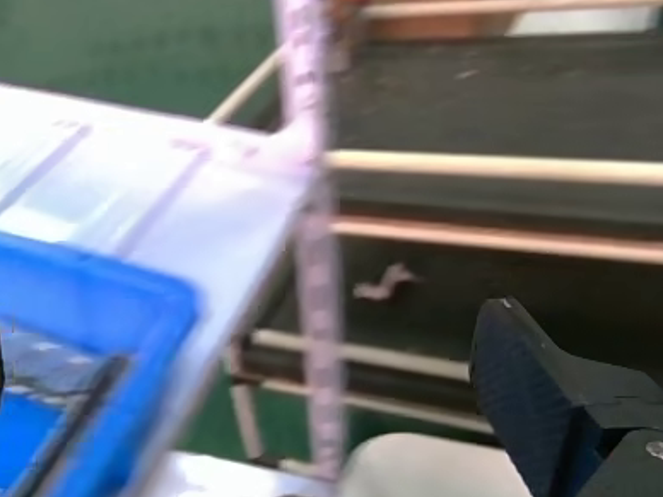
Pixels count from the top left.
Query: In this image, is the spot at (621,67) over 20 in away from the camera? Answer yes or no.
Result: yes
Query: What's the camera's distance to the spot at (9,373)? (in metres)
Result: 0.379
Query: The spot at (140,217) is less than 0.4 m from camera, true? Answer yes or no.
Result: no
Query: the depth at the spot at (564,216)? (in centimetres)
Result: 101.5
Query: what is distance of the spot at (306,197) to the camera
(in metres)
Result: 0.567
